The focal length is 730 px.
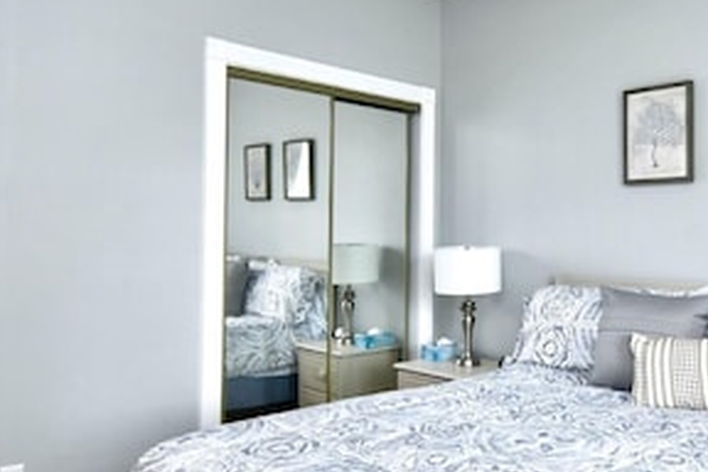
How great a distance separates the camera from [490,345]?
3947 mm

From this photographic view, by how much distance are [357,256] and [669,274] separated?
64.0 inches

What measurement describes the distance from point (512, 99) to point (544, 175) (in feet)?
1.55

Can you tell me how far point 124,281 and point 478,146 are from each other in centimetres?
198

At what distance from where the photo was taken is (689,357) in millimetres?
2352

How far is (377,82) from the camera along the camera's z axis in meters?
3.92

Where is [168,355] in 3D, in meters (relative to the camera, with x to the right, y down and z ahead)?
(-0.75, 0.50, 3.22)

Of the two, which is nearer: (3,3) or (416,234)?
(3,3)

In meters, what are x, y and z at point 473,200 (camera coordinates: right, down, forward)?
(0.69, -0.20, 4.06)

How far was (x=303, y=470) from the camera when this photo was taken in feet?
6.00

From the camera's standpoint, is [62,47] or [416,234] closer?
[62,47]

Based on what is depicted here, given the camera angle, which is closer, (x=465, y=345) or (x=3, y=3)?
(x=3, y=3)

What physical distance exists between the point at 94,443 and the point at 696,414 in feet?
7.40

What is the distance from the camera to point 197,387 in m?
3.30

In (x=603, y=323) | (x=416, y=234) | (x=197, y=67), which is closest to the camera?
(x=603, y=323)

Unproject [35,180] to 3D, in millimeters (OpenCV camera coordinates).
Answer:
(-1151, -209, 2894)

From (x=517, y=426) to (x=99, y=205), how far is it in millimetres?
1851

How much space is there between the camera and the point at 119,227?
3095 mm

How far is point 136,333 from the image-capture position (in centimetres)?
314

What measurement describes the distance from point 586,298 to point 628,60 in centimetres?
116

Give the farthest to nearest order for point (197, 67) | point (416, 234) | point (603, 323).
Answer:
point (416, 234) → point (197, 67) → point (603, 323)

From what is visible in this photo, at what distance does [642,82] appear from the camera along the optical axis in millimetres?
3210

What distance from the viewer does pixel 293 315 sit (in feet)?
12.3
